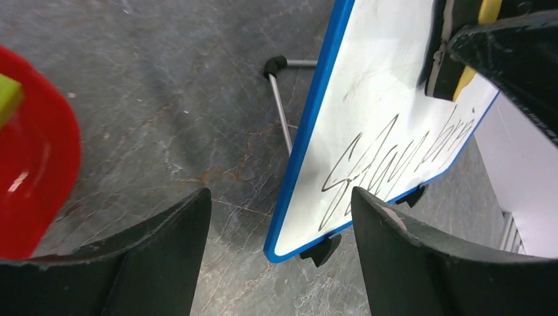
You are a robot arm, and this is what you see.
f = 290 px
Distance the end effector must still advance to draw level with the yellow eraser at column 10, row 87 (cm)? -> The yellow eraser at column 10, row 87: 0.6 centimetres.
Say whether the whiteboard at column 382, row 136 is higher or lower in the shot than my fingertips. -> In the shot, the whiteboard at column 382, row 136 appears higher than the fingertips.
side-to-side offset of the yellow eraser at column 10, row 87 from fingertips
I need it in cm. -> About 9.8 centimetres to the left.
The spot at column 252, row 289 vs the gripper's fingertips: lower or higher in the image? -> The spot at column 252, row 289 is lower in the image.
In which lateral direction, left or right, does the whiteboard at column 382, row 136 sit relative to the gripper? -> Right, that's it.
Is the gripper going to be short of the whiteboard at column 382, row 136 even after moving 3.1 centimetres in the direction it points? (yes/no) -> yes
